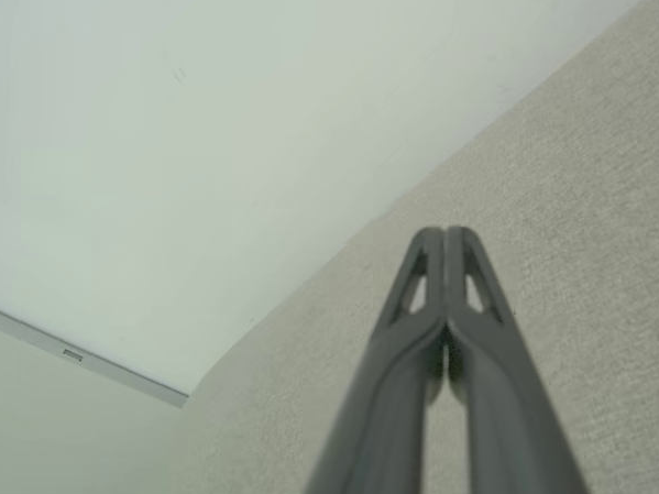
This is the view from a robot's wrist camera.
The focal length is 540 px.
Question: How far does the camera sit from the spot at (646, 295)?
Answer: The depth is 8 in.

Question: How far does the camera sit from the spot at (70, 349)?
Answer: The depth is 48 in.

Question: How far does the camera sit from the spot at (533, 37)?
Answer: The depth is 23 in.

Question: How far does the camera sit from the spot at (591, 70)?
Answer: The depth is 14 in.

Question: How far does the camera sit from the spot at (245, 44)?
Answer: The depth is 26 in.

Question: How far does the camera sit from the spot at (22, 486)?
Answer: The depth is 53 in.

